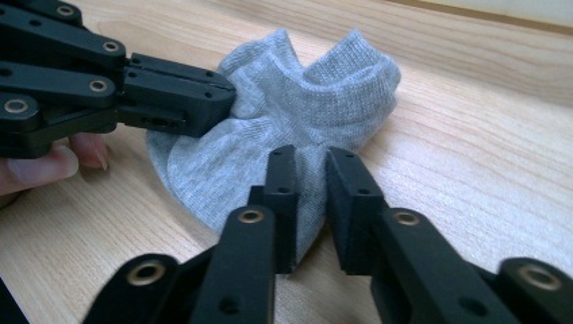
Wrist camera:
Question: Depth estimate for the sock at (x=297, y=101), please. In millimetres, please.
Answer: 94 millimetres

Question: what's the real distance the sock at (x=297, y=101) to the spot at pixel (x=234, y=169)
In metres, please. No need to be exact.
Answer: 0.03 metres

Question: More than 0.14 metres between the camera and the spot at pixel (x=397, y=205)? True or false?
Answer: false

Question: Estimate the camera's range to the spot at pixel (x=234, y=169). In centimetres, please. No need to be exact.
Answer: 10 centimetres

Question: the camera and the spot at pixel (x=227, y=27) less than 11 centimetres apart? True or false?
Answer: false

